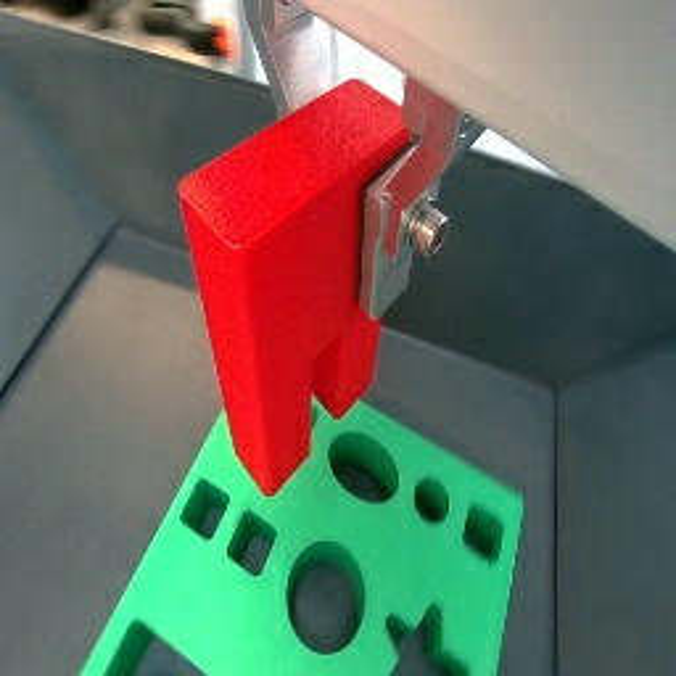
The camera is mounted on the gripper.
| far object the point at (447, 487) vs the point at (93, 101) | The point at (93, 101) |
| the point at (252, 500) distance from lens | 295 mm |
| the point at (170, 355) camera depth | 400 mm |
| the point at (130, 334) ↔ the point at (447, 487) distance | 316 mm |
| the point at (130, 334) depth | 409 mm |
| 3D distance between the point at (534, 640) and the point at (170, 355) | 361 mm |
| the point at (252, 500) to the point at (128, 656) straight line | 107 mm |
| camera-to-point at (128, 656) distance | 269 mm |
